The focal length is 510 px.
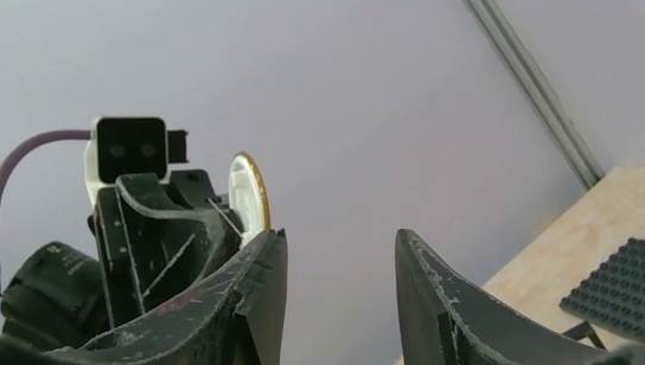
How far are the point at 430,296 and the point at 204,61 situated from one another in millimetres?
698

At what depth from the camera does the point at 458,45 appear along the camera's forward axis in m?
0.815

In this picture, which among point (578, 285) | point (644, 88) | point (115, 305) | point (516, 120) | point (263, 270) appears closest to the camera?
point (263, 270)

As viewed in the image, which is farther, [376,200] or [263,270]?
[376,200]

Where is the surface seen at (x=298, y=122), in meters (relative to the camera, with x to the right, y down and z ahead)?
(-0.035, -0.089, 0.764)

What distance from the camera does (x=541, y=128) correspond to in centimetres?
84.5

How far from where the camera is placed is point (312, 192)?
2.523 ft

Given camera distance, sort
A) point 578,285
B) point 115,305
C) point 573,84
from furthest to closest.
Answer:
1. point 573,84
2. point 578,285
3. point 115,305

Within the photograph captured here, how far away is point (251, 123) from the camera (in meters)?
0.751

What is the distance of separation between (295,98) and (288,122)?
37 millimetres

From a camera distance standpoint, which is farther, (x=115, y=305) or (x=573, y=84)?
(x=573, y=84)

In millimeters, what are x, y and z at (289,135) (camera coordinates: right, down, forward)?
(-47, -70, 762)

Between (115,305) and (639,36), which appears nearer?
(115,305)

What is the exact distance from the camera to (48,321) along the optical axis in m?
0.325

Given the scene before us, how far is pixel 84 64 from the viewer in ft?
2.318

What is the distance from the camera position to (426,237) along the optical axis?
804 mm

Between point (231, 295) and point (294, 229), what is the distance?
26.41 inches

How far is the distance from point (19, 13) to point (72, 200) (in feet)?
0.842

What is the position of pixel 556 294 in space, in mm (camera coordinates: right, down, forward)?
(291, 139, 621)

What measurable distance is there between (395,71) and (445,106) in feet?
0.322

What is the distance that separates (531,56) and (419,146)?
24.0 centimetres

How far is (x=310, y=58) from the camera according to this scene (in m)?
0.767

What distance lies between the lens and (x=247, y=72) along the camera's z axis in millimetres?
750
